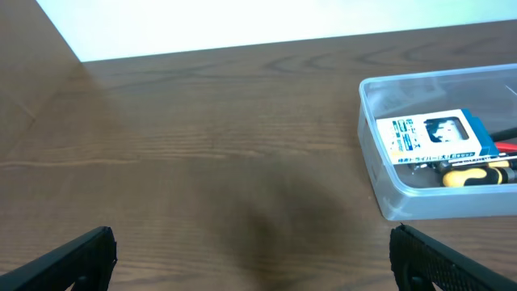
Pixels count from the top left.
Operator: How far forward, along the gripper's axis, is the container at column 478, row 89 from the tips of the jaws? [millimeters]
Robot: 308 mm
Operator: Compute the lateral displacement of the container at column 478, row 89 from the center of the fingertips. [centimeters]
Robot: right: 32.0 cm
